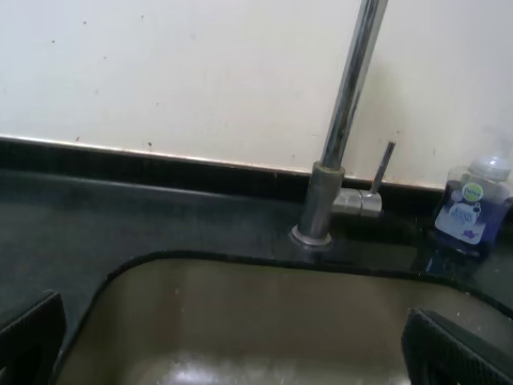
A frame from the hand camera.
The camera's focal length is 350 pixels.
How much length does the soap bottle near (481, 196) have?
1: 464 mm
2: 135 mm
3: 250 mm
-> 2
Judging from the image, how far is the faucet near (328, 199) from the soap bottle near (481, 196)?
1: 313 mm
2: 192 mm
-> 2
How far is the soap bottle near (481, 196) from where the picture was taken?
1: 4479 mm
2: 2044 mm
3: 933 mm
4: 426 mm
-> 4
